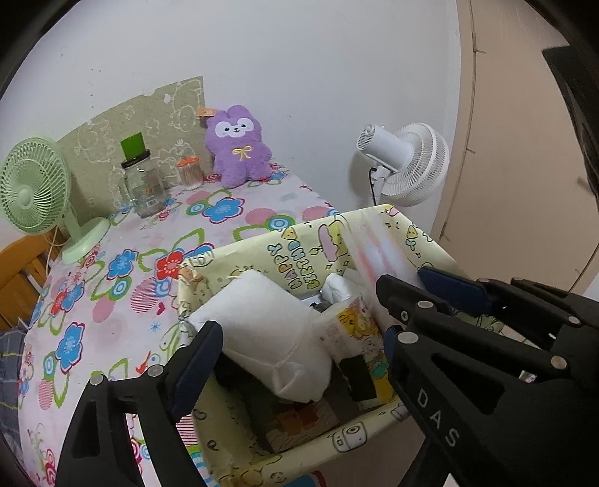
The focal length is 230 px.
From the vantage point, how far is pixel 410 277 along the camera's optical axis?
0.140 m

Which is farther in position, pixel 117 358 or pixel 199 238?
pixel 199 238

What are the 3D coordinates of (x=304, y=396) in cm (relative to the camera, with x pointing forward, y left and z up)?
(11.9, -0.2, -7.9)

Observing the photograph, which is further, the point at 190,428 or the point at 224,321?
the point at 190,428

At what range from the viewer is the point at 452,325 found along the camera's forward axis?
0.066 metres

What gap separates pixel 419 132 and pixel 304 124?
1.151 feet

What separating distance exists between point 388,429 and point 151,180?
0.538 meters

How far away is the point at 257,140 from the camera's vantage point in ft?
1.556

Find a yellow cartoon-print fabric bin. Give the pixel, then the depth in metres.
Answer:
(300, 255), 0.195 metres

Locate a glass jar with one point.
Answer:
(144, 191)

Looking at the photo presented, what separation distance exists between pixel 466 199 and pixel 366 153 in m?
0.675

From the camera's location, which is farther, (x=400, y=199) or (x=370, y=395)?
(x=400, y=199)

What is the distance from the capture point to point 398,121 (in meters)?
0.702

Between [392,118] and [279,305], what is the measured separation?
853 mm

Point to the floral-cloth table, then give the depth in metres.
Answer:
[150, 262], 0.313 metres

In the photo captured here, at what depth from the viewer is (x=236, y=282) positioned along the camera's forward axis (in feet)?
0.514

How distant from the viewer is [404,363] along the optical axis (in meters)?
0.062

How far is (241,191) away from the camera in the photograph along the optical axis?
1.516 ft

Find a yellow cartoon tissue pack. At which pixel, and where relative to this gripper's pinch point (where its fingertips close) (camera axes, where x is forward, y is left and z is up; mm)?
[359,337], offset (-3, -34, -10)

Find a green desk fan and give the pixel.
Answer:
[34, 187]

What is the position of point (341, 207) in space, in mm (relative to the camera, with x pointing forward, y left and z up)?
(858, -150, 207)

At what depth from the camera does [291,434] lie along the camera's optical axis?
0.125 meters

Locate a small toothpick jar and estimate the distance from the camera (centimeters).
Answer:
(191, 172), 47.6 centimeters
